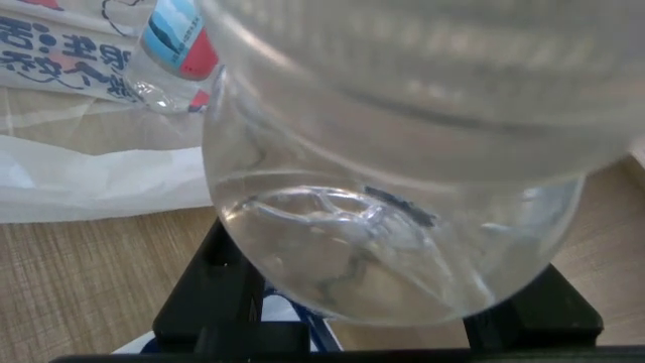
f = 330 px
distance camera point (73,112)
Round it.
~23 centimeters

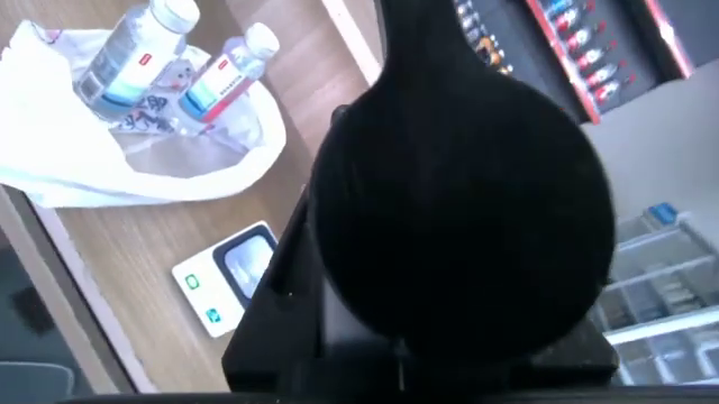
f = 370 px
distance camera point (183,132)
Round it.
~53 centimeters

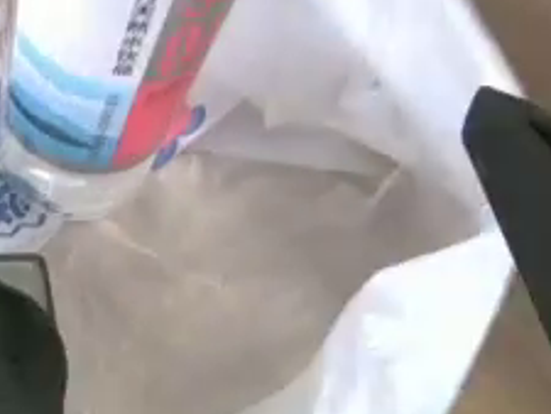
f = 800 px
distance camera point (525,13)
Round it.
~41 centimeters

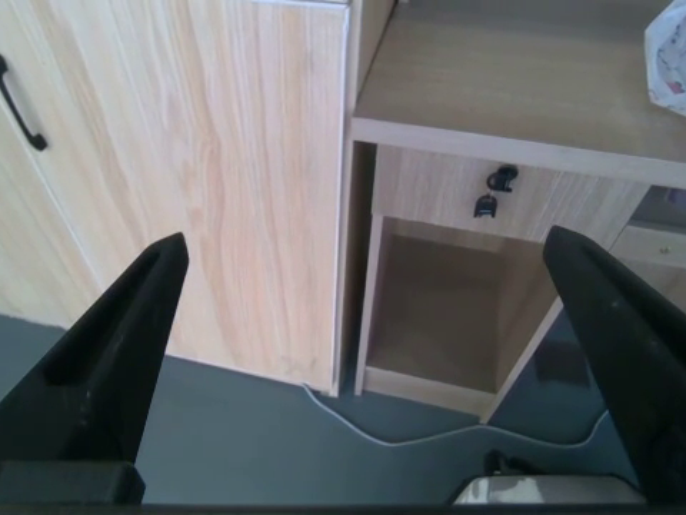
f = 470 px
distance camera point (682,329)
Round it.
~9 centimeters

